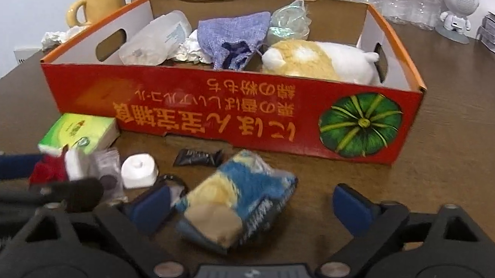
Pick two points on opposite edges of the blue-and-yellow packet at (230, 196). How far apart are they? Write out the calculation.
Real size ≈ 4.7 cm
Opposite edges: (211, 174), (261, 232)
Apparent size = √((261 − 211)² + (232 − 174)²) = 77 px
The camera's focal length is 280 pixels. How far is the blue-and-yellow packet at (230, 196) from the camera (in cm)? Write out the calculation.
Depth = focal length × real size / apparent size = 280 × 4.7 / 77 = 17.1 cm
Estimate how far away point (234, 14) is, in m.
0.38
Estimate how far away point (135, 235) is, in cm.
6.9
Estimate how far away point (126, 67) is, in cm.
19.5
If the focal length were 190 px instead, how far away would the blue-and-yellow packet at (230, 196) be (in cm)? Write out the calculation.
Depth = focal length × real size / apparent size = 190 × 4.7 / 77 = 11.6 cm
